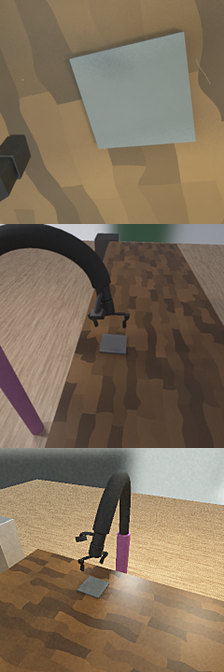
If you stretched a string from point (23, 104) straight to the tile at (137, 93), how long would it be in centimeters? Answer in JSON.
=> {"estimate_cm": 14.1}
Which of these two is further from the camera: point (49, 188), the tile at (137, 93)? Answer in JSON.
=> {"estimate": "point (49, 188)"}
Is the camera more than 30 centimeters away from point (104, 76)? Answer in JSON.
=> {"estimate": false}
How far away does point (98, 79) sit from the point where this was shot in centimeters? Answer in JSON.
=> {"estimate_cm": 20.0}
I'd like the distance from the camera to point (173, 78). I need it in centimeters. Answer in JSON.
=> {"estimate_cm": 18.3}
